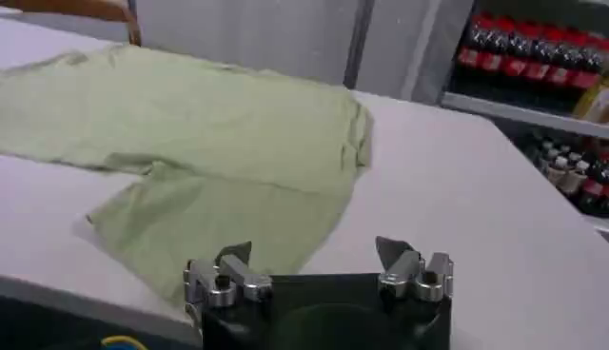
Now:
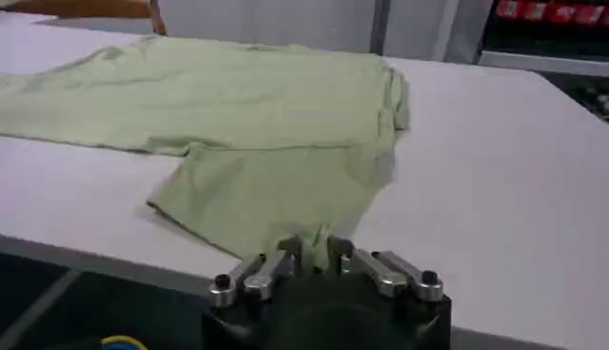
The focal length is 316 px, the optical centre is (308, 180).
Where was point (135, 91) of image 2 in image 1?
[97, 103]
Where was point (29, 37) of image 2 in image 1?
out of view
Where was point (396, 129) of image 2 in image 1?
[357, 166]
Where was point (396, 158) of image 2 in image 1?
[353, 194]
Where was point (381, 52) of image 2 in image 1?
[354, 82]
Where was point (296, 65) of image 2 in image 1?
[267, 90]
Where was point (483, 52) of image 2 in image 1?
[446, 94]
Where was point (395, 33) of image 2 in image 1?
[368, 66]
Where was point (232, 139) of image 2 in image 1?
[193, 163]
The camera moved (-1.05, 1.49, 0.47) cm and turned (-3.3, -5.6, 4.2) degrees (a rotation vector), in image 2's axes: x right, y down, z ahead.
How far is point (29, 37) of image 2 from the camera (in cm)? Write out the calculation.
Same point in image 1: out of view, so can't triangulate
Estimated depth ≈ 69.0 cm
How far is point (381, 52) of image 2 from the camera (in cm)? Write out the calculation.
Same point in image 1: (354, 82)
Lens distortion: small
Without the rotation = (354, 82) rotated by (3.3, 5.6, -4.2) degrees = (379, 55)
Parallax in y = 55 − 52 = 3 px, too small to triangulate
Estimated depth ≈ 161.0 cm
